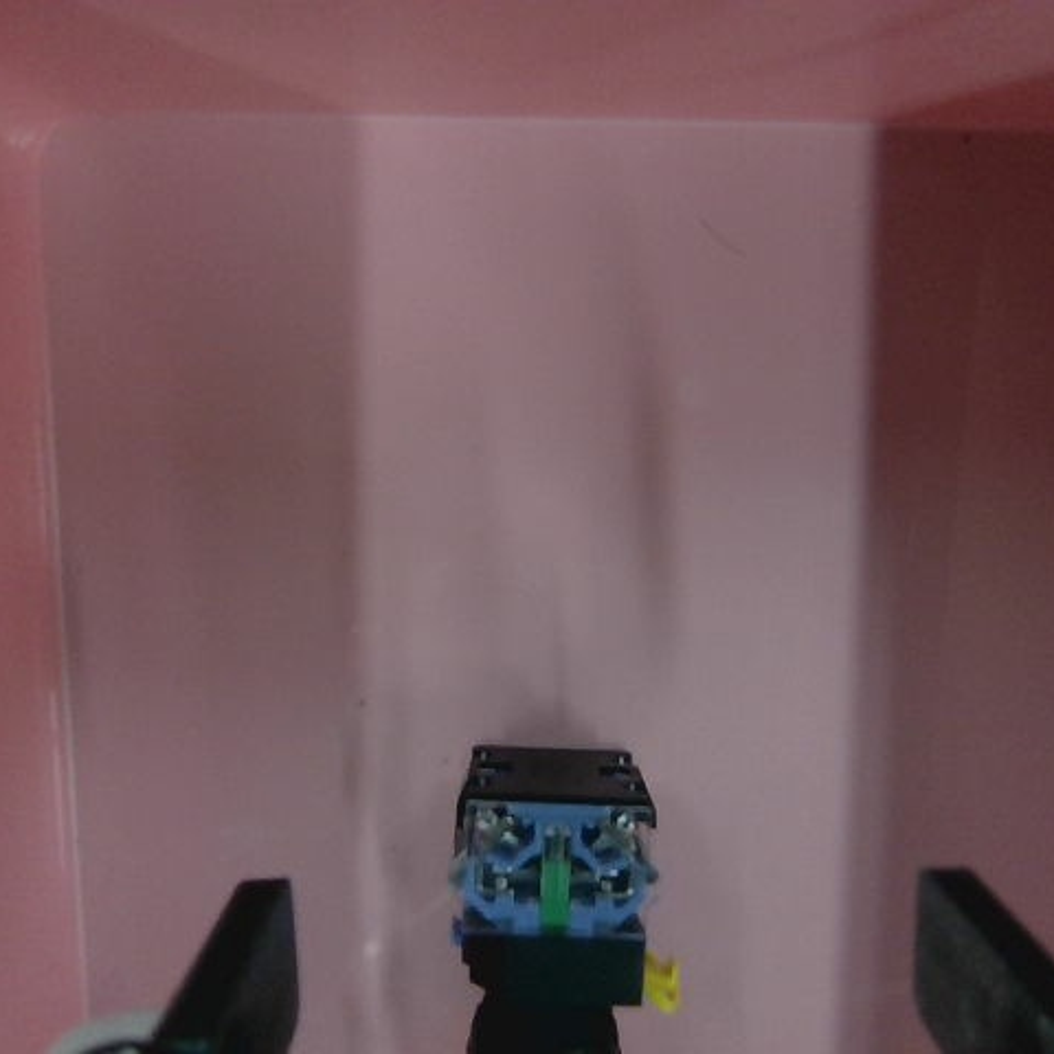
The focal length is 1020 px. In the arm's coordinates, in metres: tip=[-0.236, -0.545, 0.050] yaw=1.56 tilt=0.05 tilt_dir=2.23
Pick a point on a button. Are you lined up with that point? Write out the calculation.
Button: at (554, 879)
Spot straight below the gripper: (588, 853)
Offset right in the picture: about -0.006 m
Offset up in the picture: about -0.004 m
Picture right, in the arm's axes = (cos(yaw), sin(yaw)) = (cos(1.56), sin(1.56)) = (0.011, 1.000)
Picture up, in the arm's axes = (-sin(yaw), cos(yaw)) = (-1.000, 0.011)
Move = offset right * picture right + offset up * picture up = -0.006 * (0.011, 1.000) + (-0.004) * (-1.000, 0.011) = (0.004, -0.006) m
Target = tip + move = (-0.236, -0.545) + (0.004, -0.006) = (-0.232, -0.551) m
Length of the move = sqrt(0.004^2 + (-0.006)^2) = 0.007 m
Lined up (within 0.02 m)? 0.007 < 0.02, so yes
